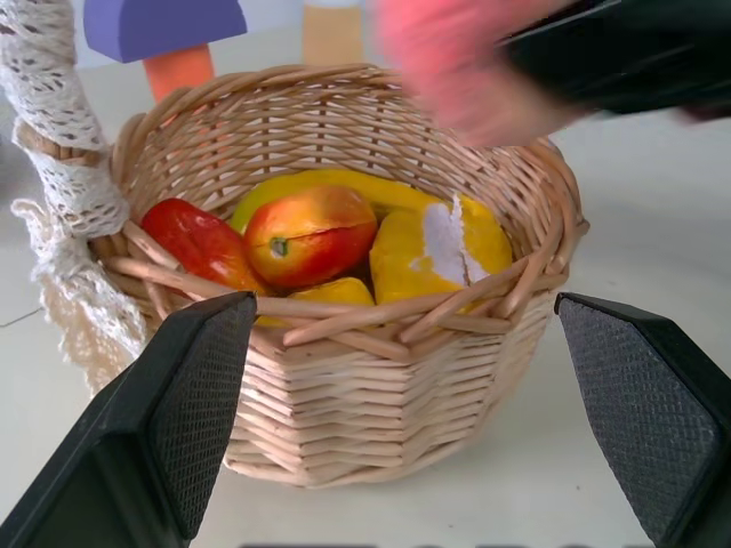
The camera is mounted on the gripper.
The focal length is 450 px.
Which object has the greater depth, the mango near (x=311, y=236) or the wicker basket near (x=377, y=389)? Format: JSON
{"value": "mango"}
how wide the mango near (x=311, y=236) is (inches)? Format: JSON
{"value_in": 1.7}
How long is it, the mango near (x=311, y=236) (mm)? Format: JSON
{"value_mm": 66}
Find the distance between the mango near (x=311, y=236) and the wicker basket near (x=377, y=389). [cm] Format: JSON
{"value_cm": 8.7}
